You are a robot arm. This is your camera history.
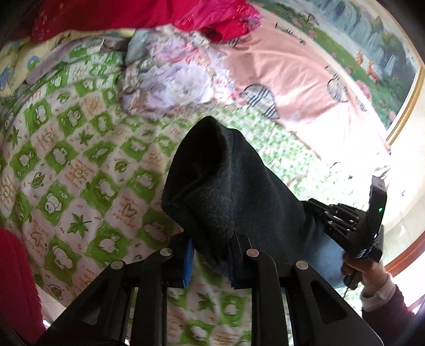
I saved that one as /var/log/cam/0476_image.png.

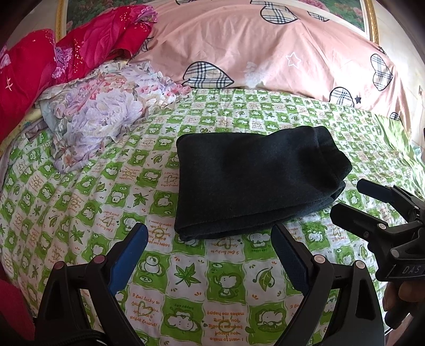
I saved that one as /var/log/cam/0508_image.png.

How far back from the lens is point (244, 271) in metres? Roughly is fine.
roughly 0.15m
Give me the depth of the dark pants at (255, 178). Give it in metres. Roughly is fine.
roughly 0.19m
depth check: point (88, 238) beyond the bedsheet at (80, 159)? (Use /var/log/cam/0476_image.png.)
nope
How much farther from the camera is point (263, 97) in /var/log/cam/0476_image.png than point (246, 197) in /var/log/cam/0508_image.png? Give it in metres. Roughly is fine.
0.40m
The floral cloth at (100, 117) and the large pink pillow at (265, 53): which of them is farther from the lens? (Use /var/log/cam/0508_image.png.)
the large pink pillow
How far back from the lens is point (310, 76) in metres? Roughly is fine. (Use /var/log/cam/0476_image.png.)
roughly 0.47m
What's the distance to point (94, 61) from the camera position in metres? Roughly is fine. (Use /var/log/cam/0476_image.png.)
roughly 0.20m
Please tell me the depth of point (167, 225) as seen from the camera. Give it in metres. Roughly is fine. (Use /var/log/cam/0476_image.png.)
roughly 0.19m
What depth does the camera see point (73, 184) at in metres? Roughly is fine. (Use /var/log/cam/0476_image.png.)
roughly 0.14m
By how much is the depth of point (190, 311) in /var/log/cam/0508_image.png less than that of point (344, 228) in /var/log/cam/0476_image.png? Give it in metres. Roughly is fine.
0.06m
